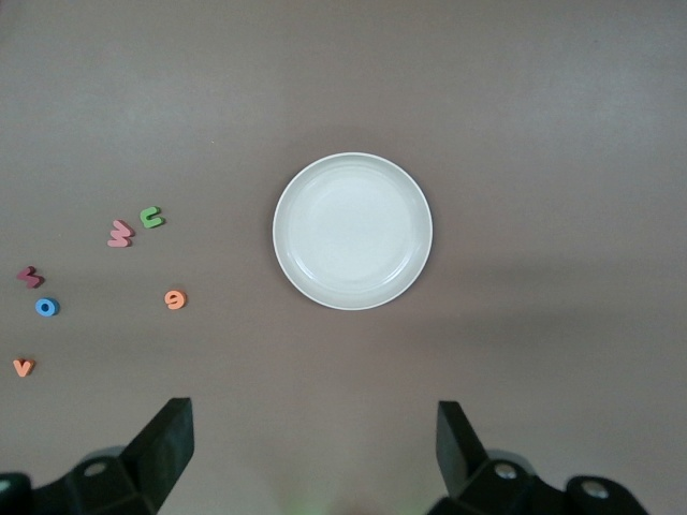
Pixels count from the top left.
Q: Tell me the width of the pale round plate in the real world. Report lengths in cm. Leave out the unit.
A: 19.8
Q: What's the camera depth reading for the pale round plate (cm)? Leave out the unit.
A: 53.6
